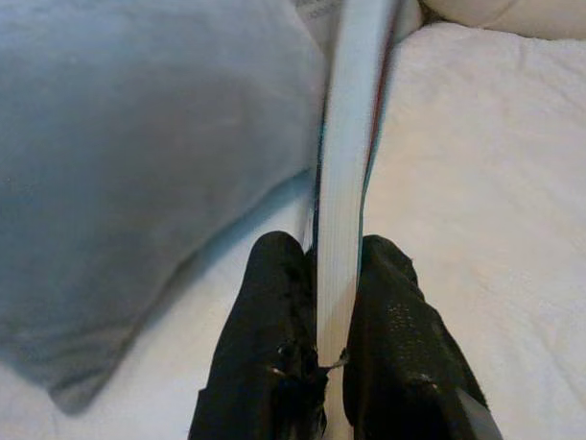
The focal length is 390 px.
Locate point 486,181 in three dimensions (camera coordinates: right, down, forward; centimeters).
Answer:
(20.5, -4.1, 40.9)

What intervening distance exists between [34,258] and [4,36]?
12.6 centimetres

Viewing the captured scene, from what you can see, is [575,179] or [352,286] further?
[575,179]

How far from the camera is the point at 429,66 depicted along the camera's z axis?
0.669 m

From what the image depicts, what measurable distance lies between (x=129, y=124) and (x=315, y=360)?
0.210m

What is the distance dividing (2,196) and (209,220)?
0.119m

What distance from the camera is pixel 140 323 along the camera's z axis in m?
0.252

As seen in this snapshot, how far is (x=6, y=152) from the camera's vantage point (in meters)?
0.202

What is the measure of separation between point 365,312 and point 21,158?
0.699 feet

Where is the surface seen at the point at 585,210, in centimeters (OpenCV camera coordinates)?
(27.7, -0.9, 36.6)

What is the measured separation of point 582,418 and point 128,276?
0.283 m

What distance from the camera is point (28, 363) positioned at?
0.801 feet

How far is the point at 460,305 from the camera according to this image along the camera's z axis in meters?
0.289

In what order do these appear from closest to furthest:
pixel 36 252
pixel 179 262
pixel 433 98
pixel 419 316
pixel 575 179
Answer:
1. pixel 419 316
2. pixel 36 252
3. pixel 179 262
4. pixel 575 179
5. pixel 433 98

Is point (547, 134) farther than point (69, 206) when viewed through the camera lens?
Yes

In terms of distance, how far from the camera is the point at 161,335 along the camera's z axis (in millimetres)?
272

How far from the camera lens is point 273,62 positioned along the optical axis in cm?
31.5

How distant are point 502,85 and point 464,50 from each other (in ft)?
0.554

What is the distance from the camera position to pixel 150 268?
244 mm

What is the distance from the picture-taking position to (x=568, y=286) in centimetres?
29.9

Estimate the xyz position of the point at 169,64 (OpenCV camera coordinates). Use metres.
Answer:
(-0.080, -0.101, 0.252)

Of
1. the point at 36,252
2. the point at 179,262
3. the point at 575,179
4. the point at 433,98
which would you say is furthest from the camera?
the point at 433,98
